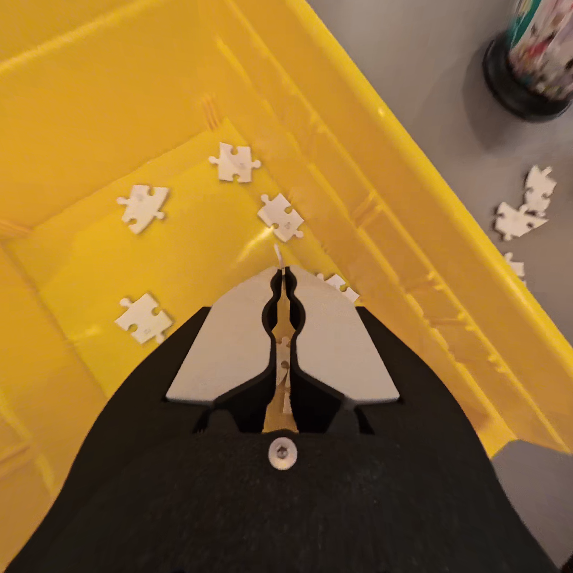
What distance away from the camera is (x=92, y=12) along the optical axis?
0.345ft

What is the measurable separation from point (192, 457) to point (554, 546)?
297 mm

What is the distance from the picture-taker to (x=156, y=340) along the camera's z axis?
0.164 metres

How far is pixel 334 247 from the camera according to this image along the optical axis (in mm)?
171

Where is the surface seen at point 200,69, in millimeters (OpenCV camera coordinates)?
(-53, -134, 148)

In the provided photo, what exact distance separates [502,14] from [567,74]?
122mm

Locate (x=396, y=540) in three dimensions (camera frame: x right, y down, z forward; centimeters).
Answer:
(1.8, 4.1, 3.9)

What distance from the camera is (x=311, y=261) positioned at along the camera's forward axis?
183mm

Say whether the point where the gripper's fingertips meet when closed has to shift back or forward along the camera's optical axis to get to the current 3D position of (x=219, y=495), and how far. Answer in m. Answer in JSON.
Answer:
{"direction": "back", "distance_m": 0.100}

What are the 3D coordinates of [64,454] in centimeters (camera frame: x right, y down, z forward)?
(-11.1, 8.3, 12.0)

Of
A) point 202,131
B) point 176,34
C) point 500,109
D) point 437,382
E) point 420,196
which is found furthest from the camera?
point 500,109

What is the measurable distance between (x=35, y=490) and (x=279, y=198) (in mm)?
201

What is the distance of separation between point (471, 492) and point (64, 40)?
0.688 ft

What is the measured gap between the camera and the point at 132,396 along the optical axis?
6.3cm

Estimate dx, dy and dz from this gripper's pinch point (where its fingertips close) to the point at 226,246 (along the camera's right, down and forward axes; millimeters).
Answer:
(-43, -20, 35)

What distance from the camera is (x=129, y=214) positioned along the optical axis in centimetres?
17.2

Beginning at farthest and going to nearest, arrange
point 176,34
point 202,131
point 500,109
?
point 500,109
point 202,131
point 176,34

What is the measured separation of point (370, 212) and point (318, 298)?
5.6cm

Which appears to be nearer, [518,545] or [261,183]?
[518,545]

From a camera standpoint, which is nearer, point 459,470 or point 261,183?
point 459,470

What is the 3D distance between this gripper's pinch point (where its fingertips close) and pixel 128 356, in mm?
123

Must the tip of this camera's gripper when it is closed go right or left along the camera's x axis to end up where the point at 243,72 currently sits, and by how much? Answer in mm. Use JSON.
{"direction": "left", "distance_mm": 24}

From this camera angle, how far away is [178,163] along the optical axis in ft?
0.595

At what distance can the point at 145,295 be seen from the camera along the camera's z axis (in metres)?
0.166

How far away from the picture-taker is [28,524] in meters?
0.095

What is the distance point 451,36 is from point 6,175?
0.357 m

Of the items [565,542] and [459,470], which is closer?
[459,470]
